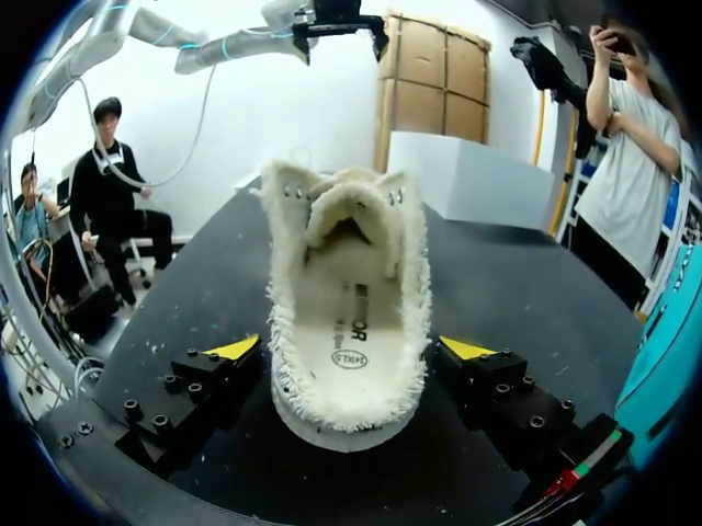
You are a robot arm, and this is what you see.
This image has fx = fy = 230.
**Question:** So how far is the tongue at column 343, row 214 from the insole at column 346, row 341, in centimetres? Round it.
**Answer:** 8 centimetres or so.

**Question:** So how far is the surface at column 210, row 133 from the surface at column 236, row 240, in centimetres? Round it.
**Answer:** 150 centimetres or so.

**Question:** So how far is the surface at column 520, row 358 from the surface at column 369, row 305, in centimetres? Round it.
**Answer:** 9 centimetres or so.

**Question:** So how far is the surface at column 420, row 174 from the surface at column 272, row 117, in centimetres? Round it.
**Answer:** 124 centimetres or so.

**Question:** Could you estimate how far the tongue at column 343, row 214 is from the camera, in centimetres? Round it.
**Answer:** 15 centimetres.

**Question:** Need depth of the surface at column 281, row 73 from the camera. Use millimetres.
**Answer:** Close to 1071 millimetres.

